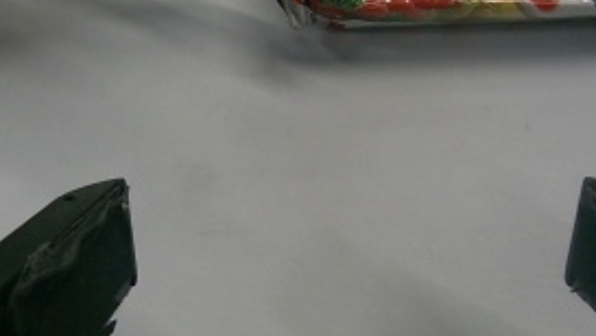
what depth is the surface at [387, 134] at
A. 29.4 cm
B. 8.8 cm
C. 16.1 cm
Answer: C.
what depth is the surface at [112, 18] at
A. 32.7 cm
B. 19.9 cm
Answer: B.
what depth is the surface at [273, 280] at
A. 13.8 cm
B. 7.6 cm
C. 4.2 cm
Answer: A.
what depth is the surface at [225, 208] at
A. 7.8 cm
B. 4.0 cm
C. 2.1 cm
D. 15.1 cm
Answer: D.
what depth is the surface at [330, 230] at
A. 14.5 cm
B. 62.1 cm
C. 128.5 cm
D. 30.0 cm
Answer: A.
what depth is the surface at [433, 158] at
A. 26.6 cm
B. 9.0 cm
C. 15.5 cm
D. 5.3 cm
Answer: C.
